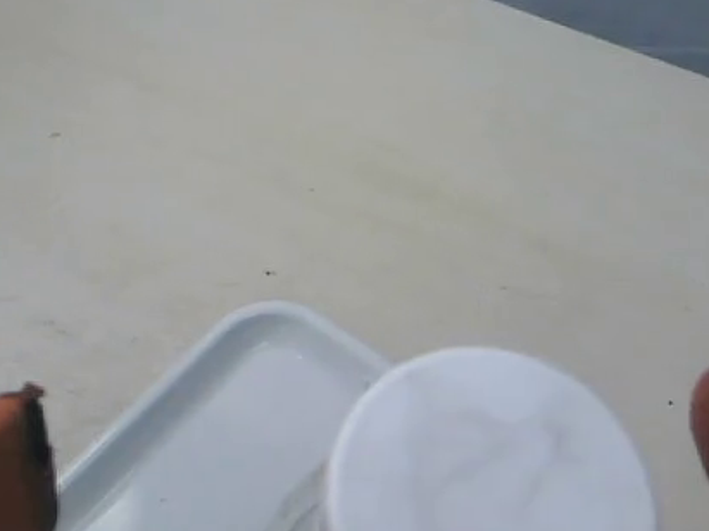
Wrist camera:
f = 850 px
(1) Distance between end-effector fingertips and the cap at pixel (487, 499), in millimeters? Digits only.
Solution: 29
